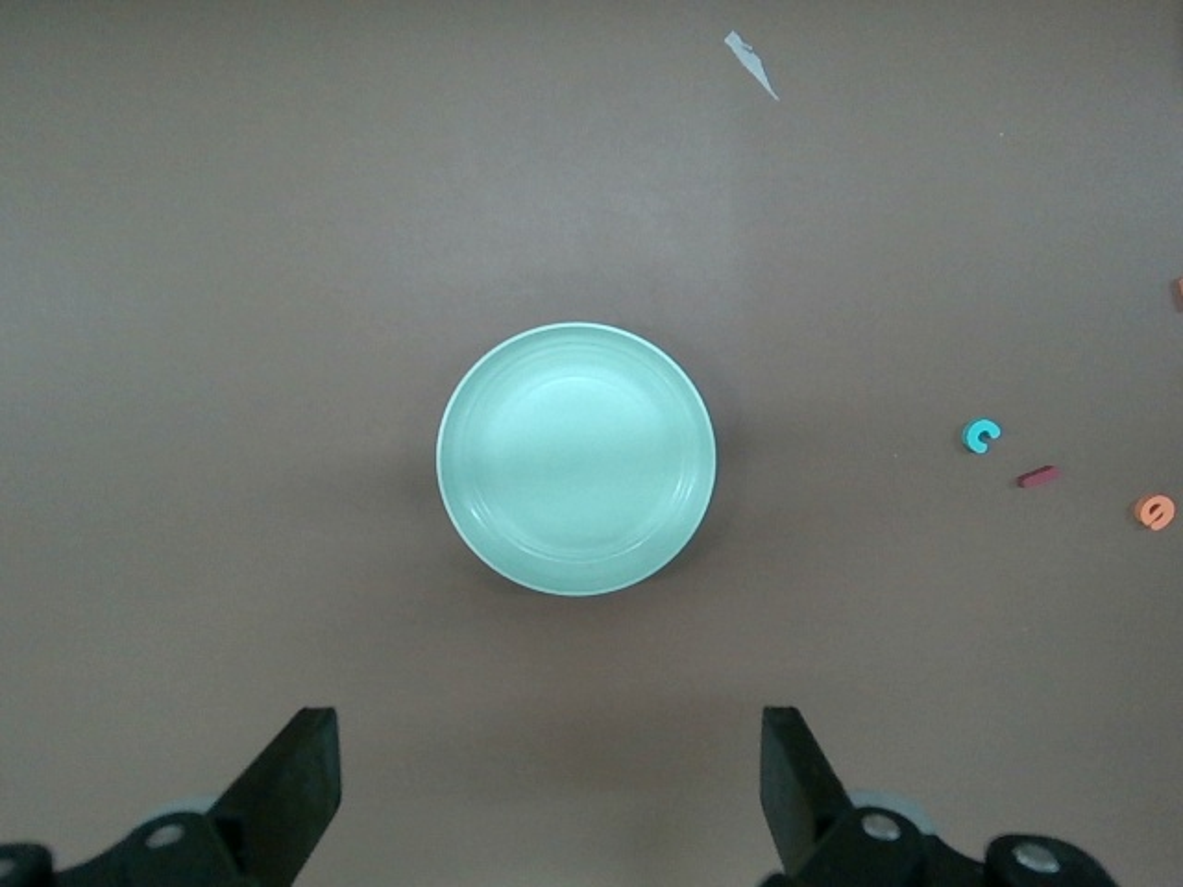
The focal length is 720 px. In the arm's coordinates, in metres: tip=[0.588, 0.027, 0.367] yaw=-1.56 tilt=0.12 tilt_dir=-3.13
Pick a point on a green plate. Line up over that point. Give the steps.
Green plate: pixel (577, 442)
Going straight down, the gripper lands at: (583, 433)
Offset right in the image ~ -0.004 m
Offset up in the image ~ -0.007 m
Image right, in the arm's axes = (cos(yaw), sin(yaw)) = (cos(-1.56), sin(-1.56)) = (0.011, -1.000)
Image up, in the arm's axes = (-sin(yaw), cos(yaw)) = (1.000, 0.011)
Move = offset right * image right + offset up * image up = -0.004 * (0.011, -1.000) + (-0.007) * (1.000, 0.011) = (-0.007, 0.004) m
New position = tip + move = (0.588, 0.027) + (-0.007, 0.004) = (0.581, 0.031) m
Distance to move = sqrt((-0.007)**2 + 0.004**2) = 0.008 m
Lined up before moving (within 0.02 m)? 0.008 < 0.02, so yes
